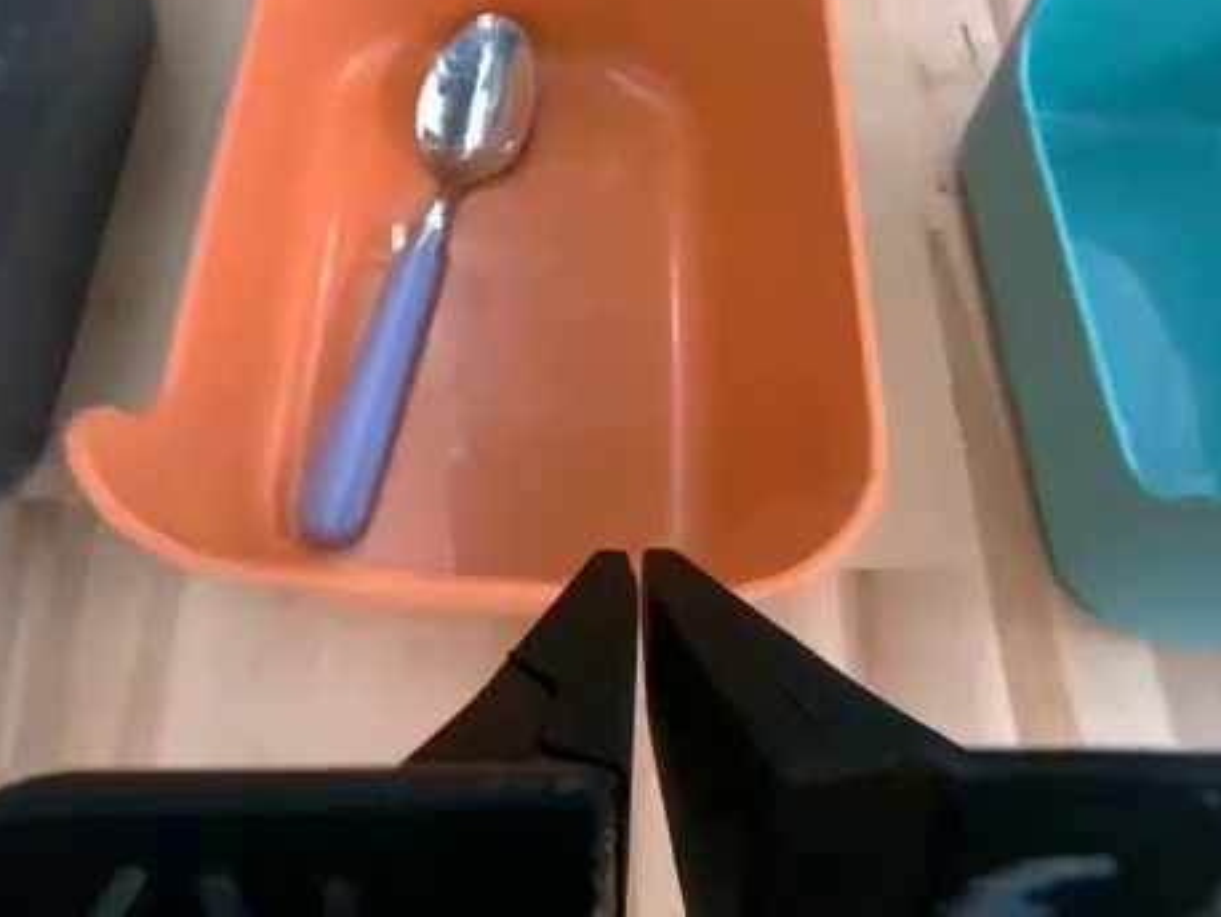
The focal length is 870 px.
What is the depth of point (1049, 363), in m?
0.23
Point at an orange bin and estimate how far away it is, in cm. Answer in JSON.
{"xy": [491, 529], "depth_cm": 22.3}
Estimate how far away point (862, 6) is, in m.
0.32
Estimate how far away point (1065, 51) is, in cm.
27.3
